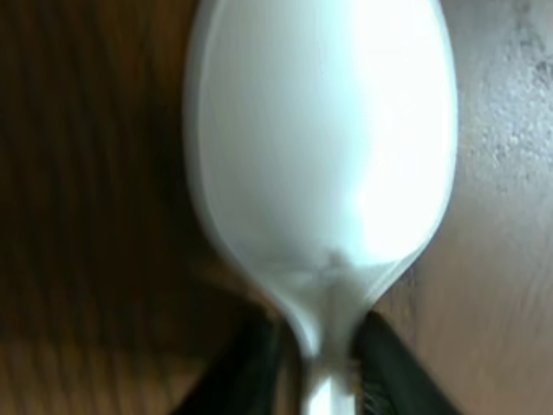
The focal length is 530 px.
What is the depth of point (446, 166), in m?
0.08
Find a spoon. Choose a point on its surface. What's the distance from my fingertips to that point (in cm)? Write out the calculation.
Where the fingertips would meet: pixel (306, 355), depth ≈ 9.5 cm
Spoon: pixel (321, 116), depth ≈ 7.4 cm
Forward = object depth - fingertip depth = 7.4 - 9.5 = -2.1 cm
Right of the fingertips ≈ 0.2 cm
Down from the fingertips ≈ -4.1 cm
Straight-line distance = sqrt(forward^2 + right^2 + down^2) = sqrt((-2.1)^2 + 0.2^2 + (-4.1)^2) = 4.6 cm
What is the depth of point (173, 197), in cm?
8.2
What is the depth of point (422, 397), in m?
0.06
